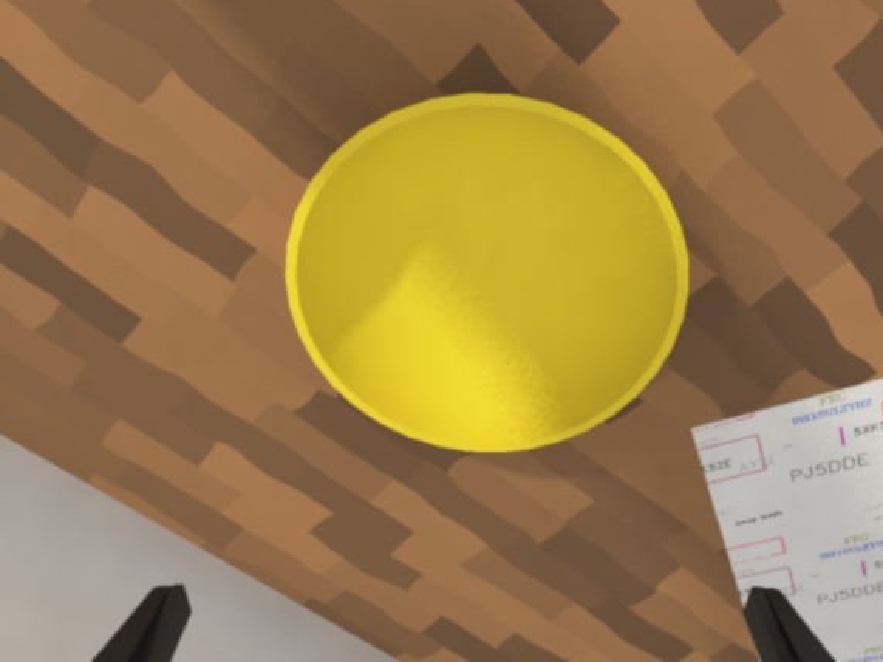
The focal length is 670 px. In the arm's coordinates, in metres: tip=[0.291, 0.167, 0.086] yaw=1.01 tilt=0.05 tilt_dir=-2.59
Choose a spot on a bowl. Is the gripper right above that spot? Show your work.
Bowl: at (486, 272)
Where the gripper would land: (494, 238)
Offset right in the picture ≈ -0.002 m
Offset up in the picture ≈ -0.012 m
Picture right, in the arm's axes = (cos(yaw), sin(yaw)) = (cos(1.01), sin(1.01)) = (0.532, 0.847)
Picture up, in the arm's axes = (-sin(yaw), cos(yaw)) = (-0.847, 0.532)
Move = offset right × picture right + offset up × picture up = -0.002 × (0.532, 0.847) + (-0.012) × (-0.847, 0.532) = (0.009, -0.008) m
Goal = tip + move = (0.291, 0.167) + (0.009, -0.008) = (0.300, 0.159) m
Distance to move = √(0.009² + (-0.008)²) = 0.012 m
Lined up (within 0.02 m)? 0.012 < 0.02, so yes
